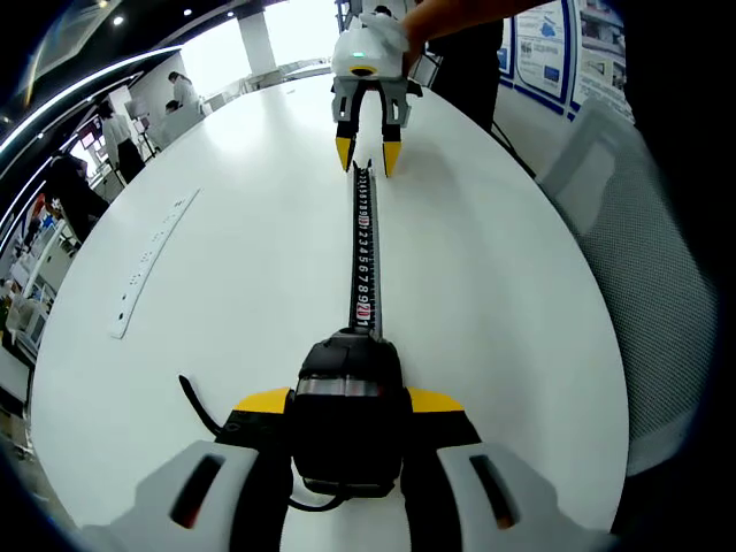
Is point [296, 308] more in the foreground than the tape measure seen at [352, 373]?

no

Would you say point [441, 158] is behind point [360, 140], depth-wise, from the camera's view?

no

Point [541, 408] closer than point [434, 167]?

yes

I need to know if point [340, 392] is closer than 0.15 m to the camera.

yes

